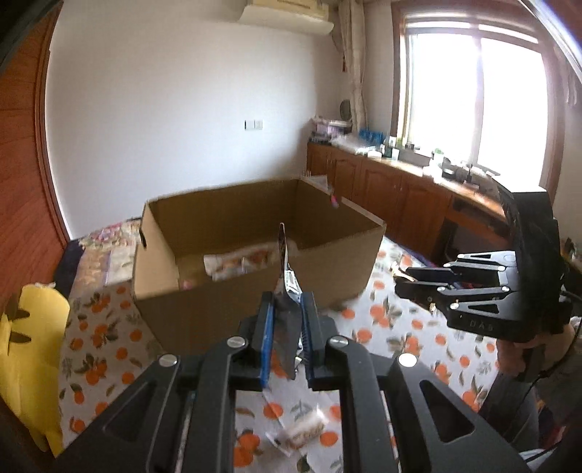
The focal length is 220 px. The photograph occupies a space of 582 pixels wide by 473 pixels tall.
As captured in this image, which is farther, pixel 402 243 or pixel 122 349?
pixel 402 243

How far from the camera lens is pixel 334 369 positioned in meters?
0.072

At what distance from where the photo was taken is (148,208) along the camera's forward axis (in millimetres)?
318

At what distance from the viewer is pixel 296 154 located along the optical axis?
7.166 ft

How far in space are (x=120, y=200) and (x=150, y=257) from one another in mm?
1862

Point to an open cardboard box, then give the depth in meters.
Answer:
(254,287), 0.208 meters

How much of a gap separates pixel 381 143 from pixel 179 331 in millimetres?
2012

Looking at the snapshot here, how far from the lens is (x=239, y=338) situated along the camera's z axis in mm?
80

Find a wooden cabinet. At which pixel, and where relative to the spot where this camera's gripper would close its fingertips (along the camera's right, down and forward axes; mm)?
(395, 198), offset (754, -340, 1304)

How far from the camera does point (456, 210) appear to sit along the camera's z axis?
3.446 feet

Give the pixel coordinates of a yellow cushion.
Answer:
[28, 364]

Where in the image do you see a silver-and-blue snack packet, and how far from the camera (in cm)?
(286, 287), 11.6 cm

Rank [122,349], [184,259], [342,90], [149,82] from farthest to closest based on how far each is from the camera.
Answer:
[342,90], [149,82], [184,259], [122,349]

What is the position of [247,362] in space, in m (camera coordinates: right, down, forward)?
(-0.015, 0.044, 0.072)

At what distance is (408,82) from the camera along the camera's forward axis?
1394 millimetres

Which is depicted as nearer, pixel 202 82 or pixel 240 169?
pixel 202 82

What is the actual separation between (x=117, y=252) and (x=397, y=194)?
5.521 ft

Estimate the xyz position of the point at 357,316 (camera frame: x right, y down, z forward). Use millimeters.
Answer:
(99, 109, 303)

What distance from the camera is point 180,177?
5.704ft

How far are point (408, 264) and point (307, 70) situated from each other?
2193 mm

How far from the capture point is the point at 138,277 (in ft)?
0.590
